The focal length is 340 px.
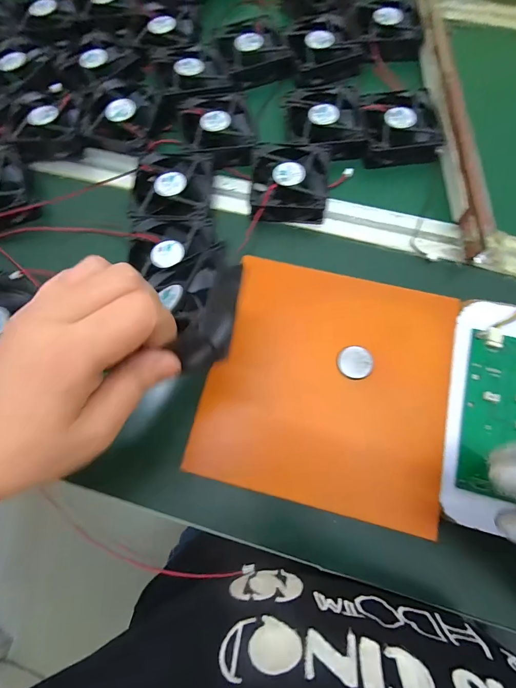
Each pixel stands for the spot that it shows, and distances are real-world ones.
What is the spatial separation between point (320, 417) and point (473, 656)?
16.6 cm

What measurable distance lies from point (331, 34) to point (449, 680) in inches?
23.06

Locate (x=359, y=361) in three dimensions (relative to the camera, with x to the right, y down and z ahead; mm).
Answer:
(87, 15, 292)

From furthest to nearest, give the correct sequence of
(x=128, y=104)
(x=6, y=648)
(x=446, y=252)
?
(x=6, y=648)
(x=128, y=104)
(x=446, y=252)

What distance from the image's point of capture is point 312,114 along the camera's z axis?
1.231ft

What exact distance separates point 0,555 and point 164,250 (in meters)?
1.060

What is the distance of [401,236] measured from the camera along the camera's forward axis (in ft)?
1.161

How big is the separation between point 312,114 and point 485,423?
13.95 inches

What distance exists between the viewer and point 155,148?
1.274 ft

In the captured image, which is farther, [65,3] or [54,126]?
[65,3]

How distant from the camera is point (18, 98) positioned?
38.9cm

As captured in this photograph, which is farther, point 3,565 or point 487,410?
point 3,565

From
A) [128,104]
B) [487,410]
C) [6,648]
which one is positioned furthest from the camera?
[6,648]

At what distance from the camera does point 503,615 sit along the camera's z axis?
27.0cm

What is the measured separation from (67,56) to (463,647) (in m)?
0.674

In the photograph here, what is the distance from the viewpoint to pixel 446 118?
365 millimetres

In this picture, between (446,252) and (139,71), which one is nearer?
(446,252)

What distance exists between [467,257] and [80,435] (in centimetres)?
36.2

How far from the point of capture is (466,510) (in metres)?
0.260

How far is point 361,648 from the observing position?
18.1 cm

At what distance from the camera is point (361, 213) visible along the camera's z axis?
1.190 feet

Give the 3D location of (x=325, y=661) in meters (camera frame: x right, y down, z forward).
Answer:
(0.034, 0.161, 0.173)

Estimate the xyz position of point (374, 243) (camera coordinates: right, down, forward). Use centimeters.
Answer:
(12.1, -10.4, 35.5)
